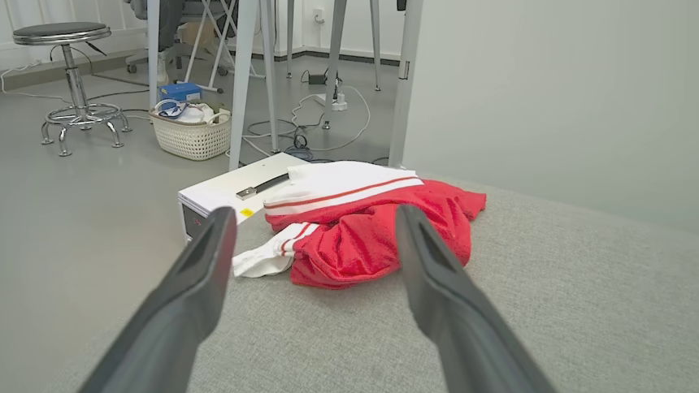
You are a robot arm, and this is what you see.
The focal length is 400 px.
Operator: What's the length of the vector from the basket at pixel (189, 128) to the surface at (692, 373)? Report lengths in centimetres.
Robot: 135.8 cm
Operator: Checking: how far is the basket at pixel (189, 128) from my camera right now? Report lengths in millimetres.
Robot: About 1328 mm from the camera.
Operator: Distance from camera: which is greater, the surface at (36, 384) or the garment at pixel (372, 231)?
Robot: The surface at (36, 384) is farther.
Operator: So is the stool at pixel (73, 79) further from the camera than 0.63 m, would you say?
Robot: yes
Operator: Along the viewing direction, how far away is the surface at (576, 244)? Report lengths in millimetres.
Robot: Its depth is about 407 mm.
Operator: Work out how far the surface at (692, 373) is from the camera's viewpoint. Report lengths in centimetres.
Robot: Around 27.7 cm.
